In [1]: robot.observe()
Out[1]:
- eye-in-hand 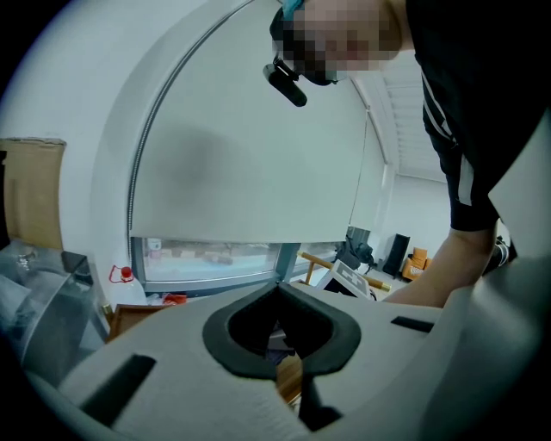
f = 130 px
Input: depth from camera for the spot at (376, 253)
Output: 115.6 in
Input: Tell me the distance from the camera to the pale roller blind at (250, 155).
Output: 20.5 in
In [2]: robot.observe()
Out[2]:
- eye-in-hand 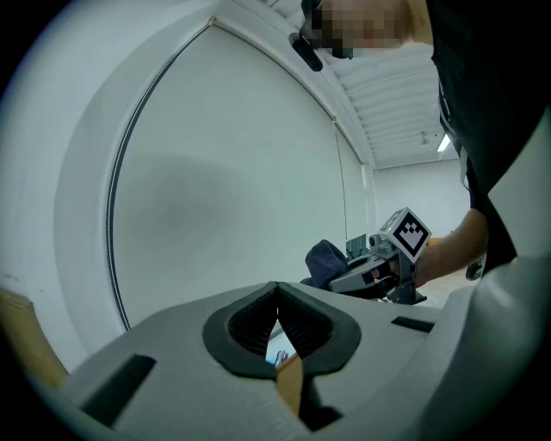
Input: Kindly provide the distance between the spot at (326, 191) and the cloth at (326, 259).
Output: 38.3 in
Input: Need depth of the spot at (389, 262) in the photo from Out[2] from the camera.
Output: 6.4 in
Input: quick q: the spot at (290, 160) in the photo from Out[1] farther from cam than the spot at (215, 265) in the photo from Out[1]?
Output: no
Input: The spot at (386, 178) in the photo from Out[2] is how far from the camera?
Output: 126.1 in
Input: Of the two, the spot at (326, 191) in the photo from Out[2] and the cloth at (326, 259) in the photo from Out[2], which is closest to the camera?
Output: the cloth at (326, 259) in the photo from Out[2]
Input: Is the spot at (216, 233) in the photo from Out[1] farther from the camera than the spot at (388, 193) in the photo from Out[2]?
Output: no
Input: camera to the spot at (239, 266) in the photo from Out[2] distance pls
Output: 19.2 in
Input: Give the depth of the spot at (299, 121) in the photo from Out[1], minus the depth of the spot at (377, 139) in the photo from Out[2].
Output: -72.6 in
